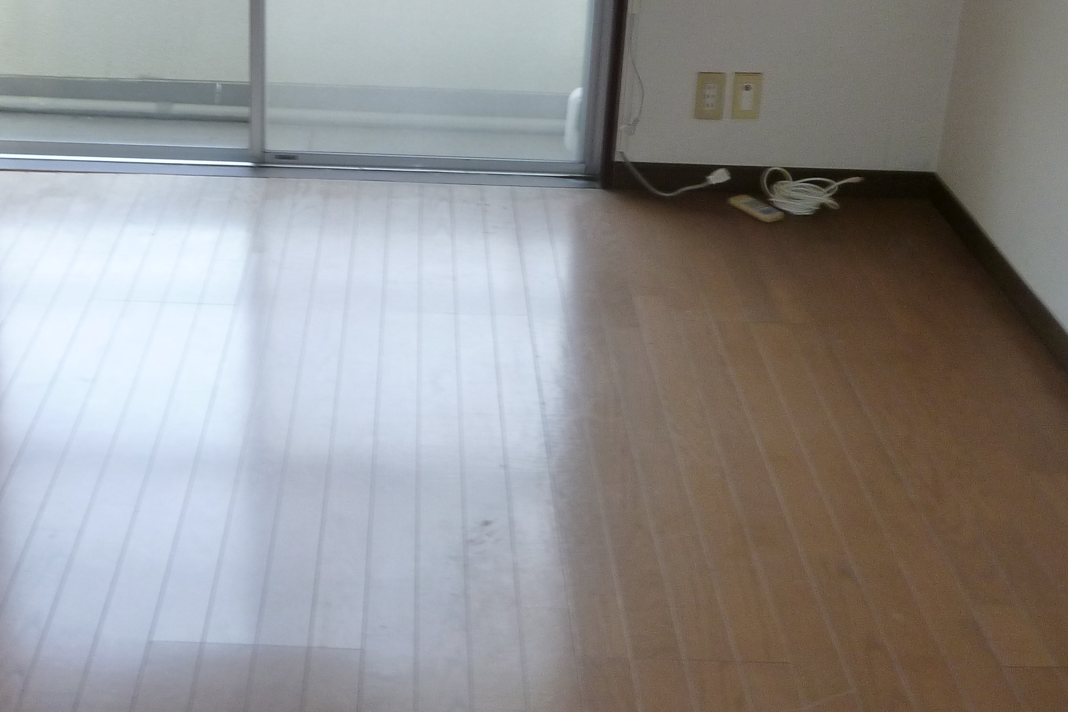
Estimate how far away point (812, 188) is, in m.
3.680
